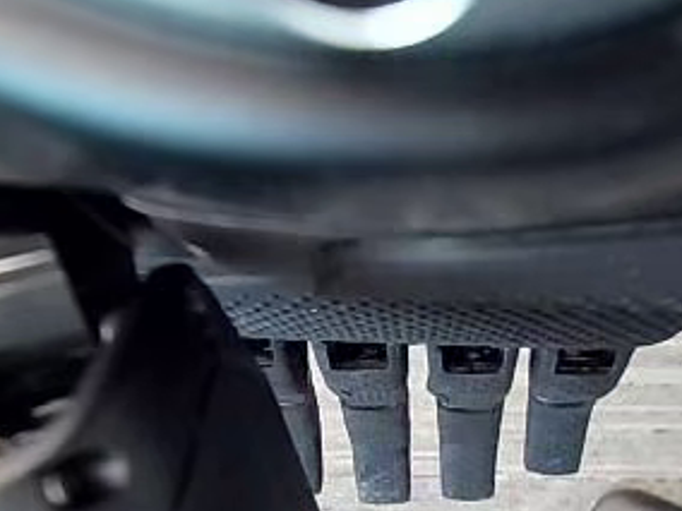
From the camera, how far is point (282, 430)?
7.0cm

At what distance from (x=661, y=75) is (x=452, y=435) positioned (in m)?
0.124

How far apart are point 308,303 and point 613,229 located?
0.036 m

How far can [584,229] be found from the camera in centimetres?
6.2

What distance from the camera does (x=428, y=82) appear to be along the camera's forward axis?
5.2cm

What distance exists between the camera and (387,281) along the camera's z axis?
0.073m

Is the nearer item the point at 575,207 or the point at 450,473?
the point at 575,207

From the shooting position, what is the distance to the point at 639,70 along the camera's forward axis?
0.051m

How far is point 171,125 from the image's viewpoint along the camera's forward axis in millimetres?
54

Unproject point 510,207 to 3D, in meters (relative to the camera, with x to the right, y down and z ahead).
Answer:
(0.014, -0.004, 0.059)

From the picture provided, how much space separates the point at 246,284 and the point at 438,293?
0.066 ft

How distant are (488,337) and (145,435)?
0.174 feet

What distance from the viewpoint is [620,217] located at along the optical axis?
0.061m

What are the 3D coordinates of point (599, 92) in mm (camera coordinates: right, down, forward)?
(18, -11, 52)

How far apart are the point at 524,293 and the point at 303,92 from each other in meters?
0.032

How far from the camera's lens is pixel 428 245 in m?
0.066

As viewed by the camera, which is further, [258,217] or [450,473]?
[450,473]

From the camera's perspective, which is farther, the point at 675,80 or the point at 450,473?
the point at 450,473

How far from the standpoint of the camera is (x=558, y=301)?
7.6 centimetres

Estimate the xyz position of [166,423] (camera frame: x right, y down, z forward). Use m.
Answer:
(-0.013, 0.013, 0.057)

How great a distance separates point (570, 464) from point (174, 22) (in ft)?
0.482
